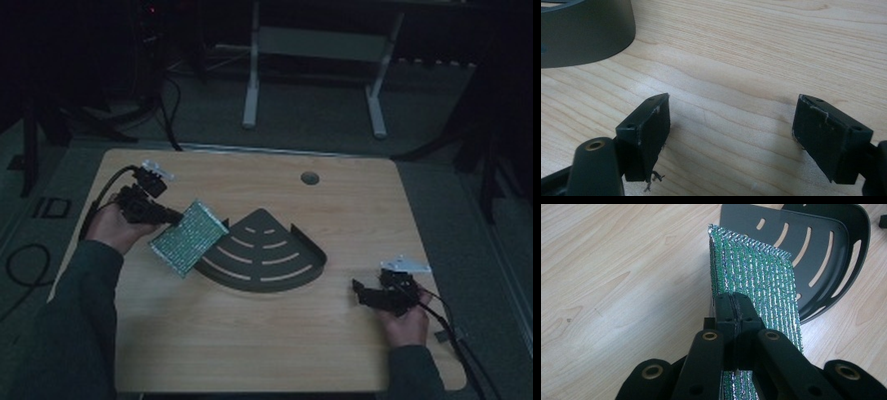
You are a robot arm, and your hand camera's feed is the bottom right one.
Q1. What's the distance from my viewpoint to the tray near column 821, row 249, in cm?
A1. 28.8 cm.

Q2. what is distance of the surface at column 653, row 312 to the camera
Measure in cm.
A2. Roughly 23.1 cm from the viewpoint.

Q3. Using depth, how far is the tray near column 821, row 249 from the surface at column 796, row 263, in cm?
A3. Approximately 5.8 cm.

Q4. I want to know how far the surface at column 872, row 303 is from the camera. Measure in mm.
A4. Roughly 277 mm from the viewpoint.

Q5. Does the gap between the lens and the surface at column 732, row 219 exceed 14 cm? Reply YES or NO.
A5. YES

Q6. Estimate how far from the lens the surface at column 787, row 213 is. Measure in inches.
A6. Maybe 11.7 in.

